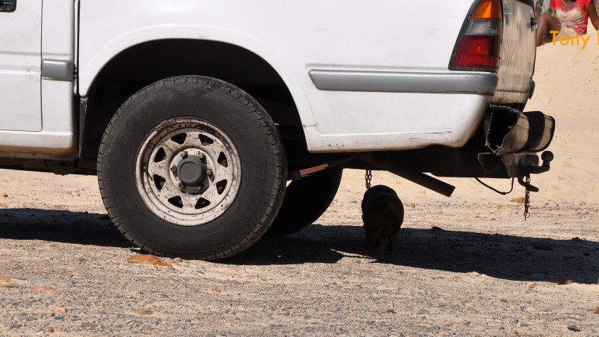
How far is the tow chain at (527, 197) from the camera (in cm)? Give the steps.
Endpoints: (527, 175), (526, 219)
True size ≈ 29.6 cm
Size in the image = sqrt((527 - 526)^2 + (219 - 175)^2) = 44 px
Focal length ≈ 1790 px
Depth = focal length * true size / size in the image = 1790 * 29.6 / 44 = 1204.2 cm
